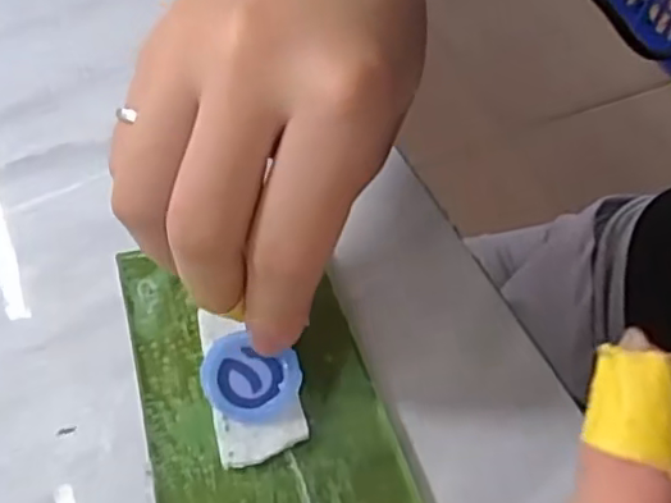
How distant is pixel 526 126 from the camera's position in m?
1.276

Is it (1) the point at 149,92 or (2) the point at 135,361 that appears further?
(2) the point at 135,361

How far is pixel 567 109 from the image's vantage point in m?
1.282

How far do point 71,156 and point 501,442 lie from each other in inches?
6.75

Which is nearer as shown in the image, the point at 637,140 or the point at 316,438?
the point at 316,438

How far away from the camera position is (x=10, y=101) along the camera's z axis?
0.893 ft

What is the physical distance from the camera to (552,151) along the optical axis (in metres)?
1.299

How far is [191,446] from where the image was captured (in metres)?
0.208

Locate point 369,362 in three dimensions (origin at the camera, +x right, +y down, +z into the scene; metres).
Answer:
(0.010, 0.033, 0.228)

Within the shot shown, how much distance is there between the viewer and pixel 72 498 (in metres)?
0.202

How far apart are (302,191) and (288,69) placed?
2.7 cm

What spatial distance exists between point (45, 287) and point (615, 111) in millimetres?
1230

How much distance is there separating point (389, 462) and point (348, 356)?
3.2cm

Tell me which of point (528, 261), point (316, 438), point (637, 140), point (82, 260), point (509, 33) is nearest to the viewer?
point (316, 438)

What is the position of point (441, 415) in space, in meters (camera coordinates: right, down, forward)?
(0.030, 0.047, 0.225)

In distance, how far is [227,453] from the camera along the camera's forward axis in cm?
20.6

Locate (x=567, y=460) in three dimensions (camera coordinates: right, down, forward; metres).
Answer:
(0.063, 0.057, 0.220)

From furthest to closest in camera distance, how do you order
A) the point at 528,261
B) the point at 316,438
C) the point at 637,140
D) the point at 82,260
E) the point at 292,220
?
the point at 637,140
the point at 528,261
the point at 82,260
the point at 316,438
the point at 292,220

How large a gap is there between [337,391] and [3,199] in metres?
0.133

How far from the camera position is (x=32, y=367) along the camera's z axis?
221 mm

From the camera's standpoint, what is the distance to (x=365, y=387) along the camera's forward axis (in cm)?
22.3

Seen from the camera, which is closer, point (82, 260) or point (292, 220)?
point (292, 220)

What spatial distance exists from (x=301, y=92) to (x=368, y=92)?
14 mm
